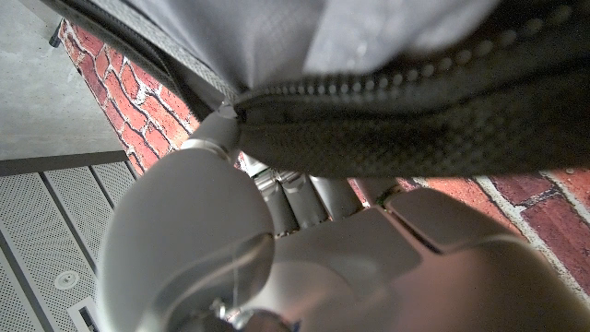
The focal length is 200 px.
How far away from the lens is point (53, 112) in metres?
0.909

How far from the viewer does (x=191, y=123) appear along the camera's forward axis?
1.761ft

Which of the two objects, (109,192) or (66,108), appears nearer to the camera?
(66,108)

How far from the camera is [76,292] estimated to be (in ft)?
2.966

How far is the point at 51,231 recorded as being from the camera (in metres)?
0.941

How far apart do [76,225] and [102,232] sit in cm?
10.8

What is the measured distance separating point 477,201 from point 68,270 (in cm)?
147.8

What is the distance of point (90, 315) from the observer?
0.905 meters

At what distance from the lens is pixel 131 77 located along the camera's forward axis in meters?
0.550

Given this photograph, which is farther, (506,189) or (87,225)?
(87,225)

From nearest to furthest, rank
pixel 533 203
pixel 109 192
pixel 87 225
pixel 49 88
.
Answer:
pixel 533 203, pixel 49 88, pixel 87 225, pixel 109 192

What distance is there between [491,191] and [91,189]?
1.654 m

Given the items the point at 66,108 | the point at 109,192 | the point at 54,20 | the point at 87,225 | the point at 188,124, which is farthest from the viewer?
the point at 109,192

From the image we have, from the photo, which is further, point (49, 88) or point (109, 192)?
point (109, 192)

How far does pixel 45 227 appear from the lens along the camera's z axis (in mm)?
935

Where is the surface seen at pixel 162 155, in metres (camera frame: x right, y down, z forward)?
(-0.372, -0.042, 0.598)

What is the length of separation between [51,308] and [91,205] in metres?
0.452

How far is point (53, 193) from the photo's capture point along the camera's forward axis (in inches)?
40.03

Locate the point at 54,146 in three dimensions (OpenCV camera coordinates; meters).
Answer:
(-1.198, -0.117, 1.045)

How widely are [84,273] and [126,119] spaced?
0.825 m

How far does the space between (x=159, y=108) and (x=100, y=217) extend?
95.3 cm

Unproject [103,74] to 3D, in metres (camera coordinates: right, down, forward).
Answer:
(-0.558, -0.267, 0.614)

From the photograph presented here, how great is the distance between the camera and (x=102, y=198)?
1160 mm
